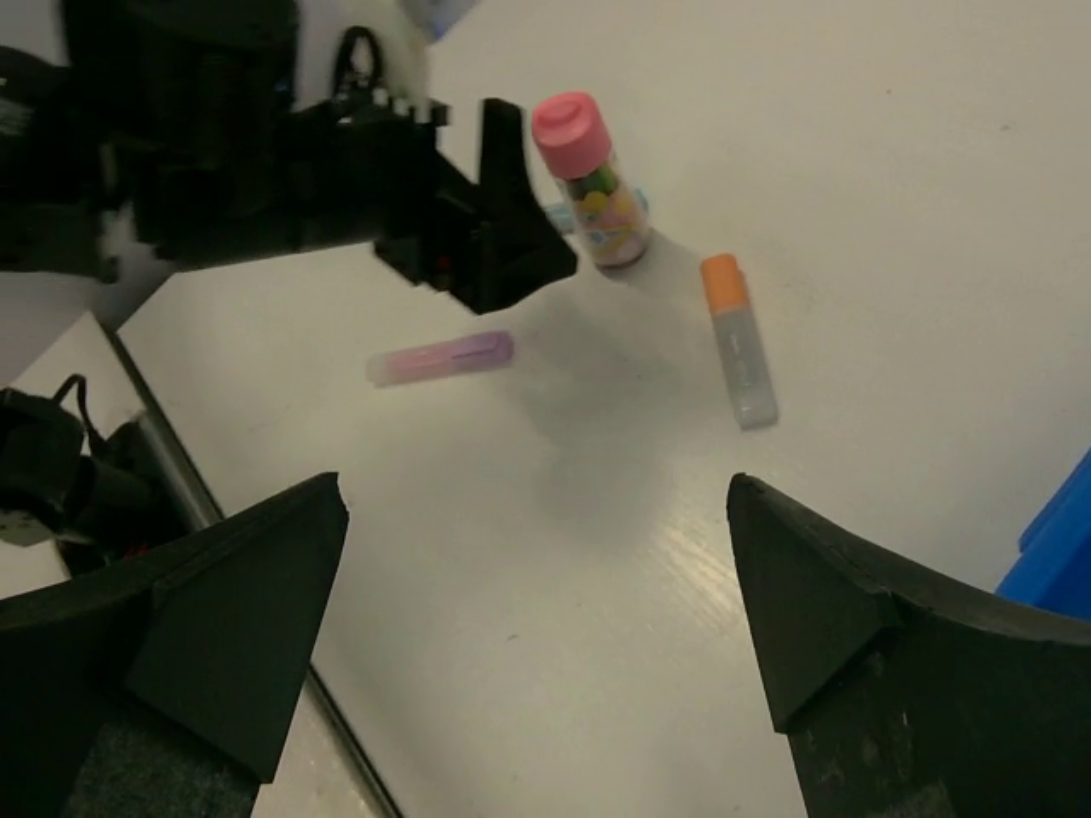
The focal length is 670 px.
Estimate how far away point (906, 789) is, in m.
0.074
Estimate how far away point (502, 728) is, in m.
0.369
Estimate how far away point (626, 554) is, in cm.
38.6
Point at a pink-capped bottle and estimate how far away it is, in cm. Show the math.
Position in the image: (570, 132)
Edges: (563, 193), (618, 167)
Span in pixels = √((618 - 563)² + (193 - 167)²) = 61 px
Physical span ≈ 3.7 cm
Distance = focal length × physical span / span in pixels = 670 × 3.7 / 61 = 40.6 cm
